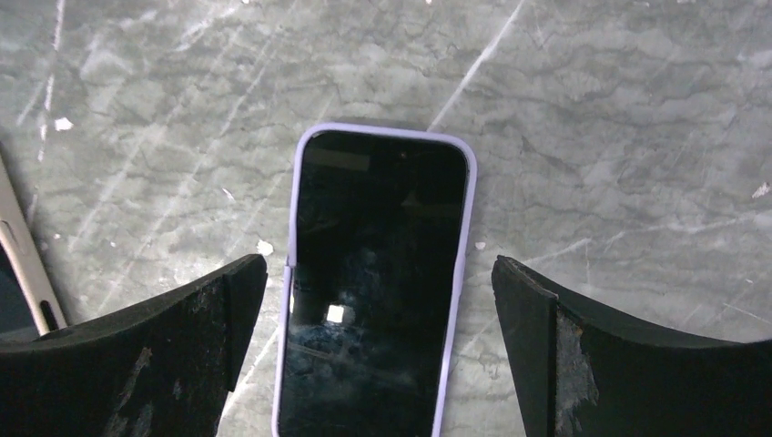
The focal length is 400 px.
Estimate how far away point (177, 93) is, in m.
0.178
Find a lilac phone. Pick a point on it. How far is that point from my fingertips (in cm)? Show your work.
Where the fingertips would meet: at (377, 266), depth: about 14.9 cm
Lilac phone: at (374, 301), depth: about 17.0 cm
Ahead = object depth - fingertip depth = 17.0 - 14.9 = 2.1 cm
Right of the fingertips: about -0.2 cm
Down from the fingertips: about 1.8 cm
Distance = sqrt(ahead^2 + right^2 + down^2) = sqrt(2.1^2 + (-0.2)^2 + 1.8^2) = 2.8 cm
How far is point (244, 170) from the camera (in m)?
0.180
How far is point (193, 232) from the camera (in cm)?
18.5
